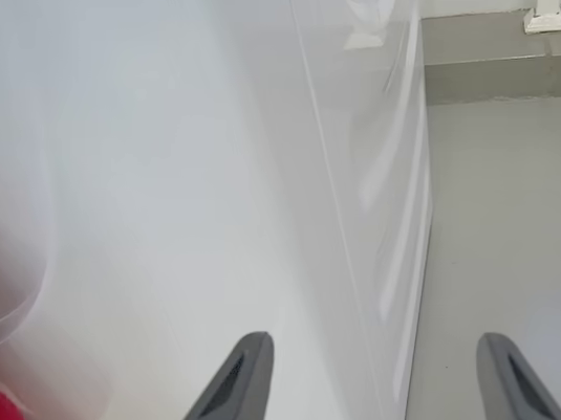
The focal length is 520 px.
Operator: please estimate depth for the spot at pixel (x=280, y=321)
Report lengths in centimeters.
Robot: about 21.3 cm
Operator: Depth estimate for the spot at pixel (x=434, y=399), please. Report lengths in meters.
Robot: about 0.441 m
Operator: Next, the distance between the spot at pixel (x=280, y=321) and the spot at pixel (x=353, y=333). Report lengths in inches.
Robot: about 2.7 in
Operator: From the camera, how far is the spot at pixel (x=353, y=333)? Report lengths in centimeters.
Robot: about 26.6 cm
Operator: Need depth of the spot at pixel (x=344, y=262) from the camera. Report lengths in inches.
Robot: about 9.9 in
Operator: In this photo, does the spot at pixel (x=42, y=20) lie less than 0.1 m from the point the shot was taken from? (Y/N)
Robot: N
